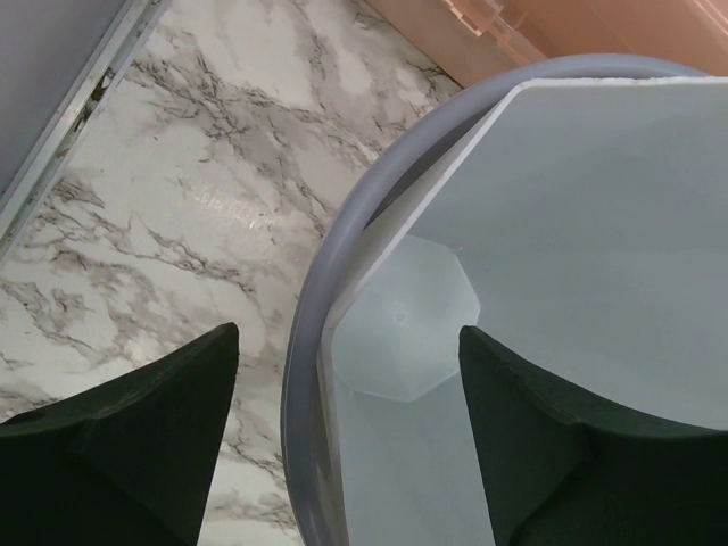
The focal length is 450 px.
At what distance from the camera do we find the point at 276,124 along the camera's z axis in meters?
0.400

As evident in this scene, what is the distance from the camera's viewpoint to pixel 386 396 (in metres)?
0.428

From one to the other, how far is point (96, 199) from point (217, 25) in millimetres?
184

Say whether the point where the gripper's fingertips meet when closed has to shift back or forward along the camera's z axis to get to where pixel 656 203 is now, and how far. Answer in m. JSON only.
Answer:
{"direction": "forward", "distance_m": 0.054}

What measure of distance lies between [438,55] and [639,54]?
17.4 centimetres

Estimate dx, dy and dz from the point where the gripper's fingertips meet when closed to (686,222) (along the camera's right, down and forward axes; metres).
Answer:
(0.154, -0.045, 0.055)

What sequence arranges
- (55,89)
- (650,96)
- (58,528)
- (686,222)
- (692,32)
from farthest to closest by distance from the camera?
1. (55,89)
2. (692,32)
3. (686,222)
4. (650,96)
5. (58,528)

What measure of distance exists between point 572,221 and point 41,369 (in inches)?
16.45

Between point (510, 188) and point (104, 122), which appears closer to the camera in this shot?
point (510, 188)

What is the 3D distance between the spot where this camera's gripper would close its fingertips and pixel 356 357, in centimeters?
27.8

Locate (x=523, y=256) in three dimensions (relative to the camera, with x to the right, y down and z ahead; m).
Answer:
(0.119, -0.017, 0.339)

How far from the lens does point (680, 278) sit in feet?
0.748

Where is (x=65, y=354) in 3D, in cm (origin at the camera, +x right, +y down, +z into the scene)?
(-25.3, 6.3, 36.9)

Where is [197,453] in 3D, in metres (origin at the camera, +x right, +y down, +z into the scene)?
(-0.043, 0.044, 0.111)

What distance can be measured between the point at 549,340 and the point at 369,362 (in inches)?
6.52

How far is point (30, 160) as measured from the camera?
370 mm

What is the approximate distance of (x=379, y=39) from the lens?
0.418 m

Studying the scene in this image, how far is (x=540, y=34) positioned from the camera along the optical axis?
0.312 meters

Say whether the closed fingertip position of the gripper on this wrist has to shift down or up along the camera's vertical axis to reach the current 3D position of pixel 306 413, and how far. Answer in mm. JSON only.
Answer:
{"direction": "down", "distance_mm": 20}

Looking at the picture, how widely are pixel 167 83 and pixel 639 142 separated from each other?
0.366m

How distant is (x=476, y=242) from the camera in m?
0.385

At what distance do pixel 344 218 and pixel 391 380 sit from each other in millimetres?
320

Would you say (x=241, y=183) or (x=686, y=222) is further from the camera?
(x=241, y=183)

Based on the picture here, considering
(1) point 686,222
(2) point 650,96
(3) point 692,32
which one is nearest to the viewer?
(2) point 650,96

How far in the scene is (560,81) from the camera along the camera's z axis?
121 mm

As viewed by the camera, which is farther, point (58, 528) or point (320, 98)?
point (320, 98)

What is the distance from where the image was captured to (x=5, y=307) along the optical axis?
0.358 meters
